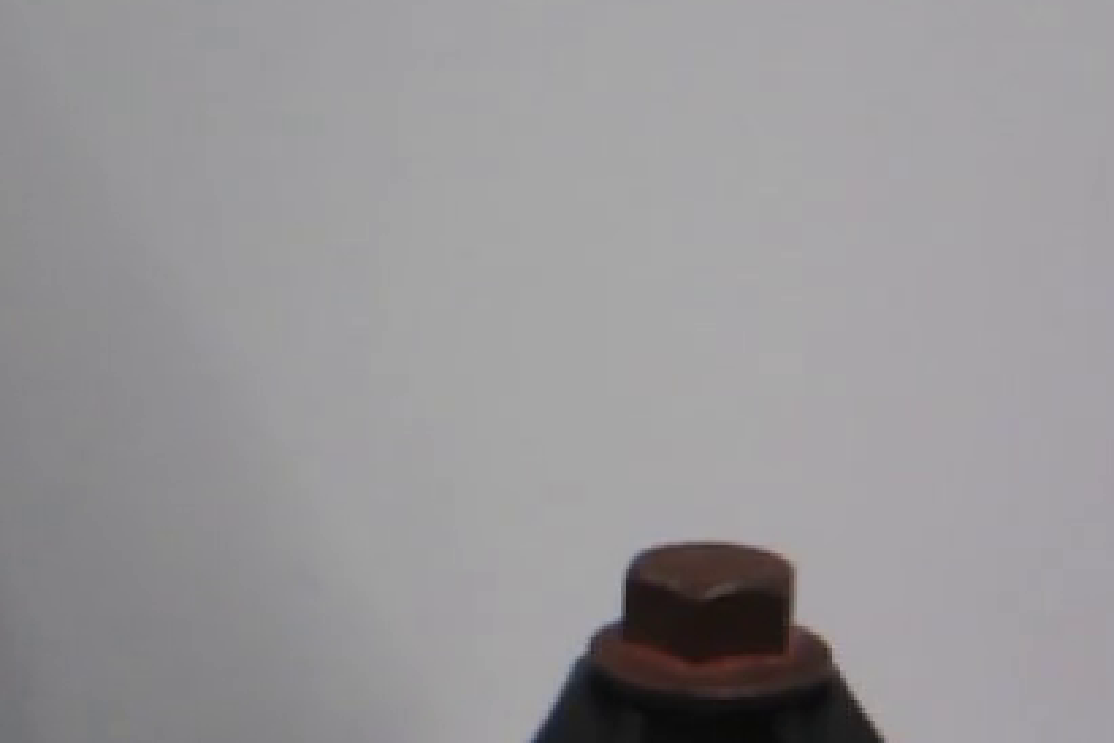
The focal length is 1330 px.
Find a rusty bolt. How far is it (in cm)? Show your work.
Location: (706, 606)
Opposite edges: (622, 601), (792, 601)
Size in pixels = 792 - 622 = 170 px
Real size ≈ 1.4 cm
Depth = focal length * real size / size in pixels = 1330 * 1.4 / 170 = 11.0 cm
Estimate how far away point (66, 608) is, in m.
0.918
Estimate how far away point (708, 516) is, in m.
0.686
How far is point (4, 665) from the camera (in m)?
0.952
